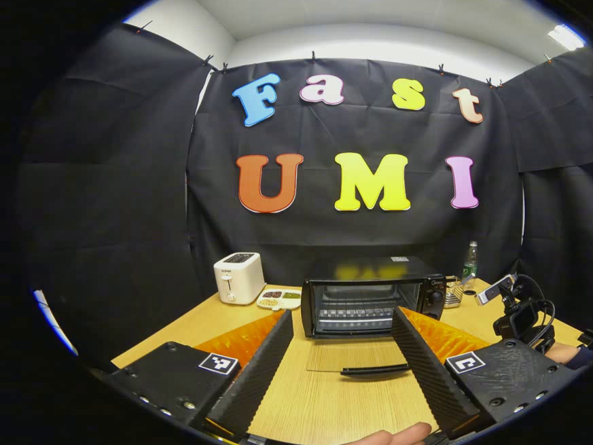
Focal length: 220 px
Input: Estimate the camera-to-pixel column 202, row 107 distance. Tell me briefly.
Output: Looks like 870 mm.
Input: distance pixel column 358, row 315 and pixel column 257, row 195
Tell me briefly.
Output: Approximately 660 mm.
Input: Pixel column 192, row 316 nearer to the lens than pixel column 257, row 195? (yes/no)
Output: Yes
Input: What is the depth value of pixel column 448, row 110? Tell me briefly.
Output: It's about 753 mm away.
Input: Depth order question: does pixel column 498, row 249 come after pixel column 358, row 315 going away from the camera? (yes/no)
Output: Yes
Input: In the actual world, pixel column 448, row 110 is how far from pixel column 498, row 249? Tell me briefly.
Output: ~849 mm
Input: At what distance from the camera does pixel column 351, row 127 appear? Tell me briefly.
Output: I'd say 861 mm.
